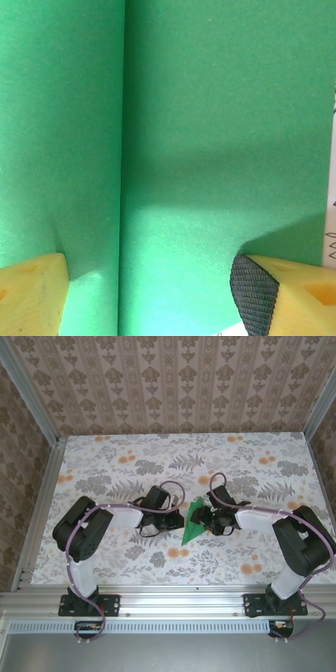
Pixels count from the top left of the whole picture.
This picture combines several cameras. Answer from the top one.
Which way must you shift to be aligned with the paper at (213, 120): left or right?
Right.
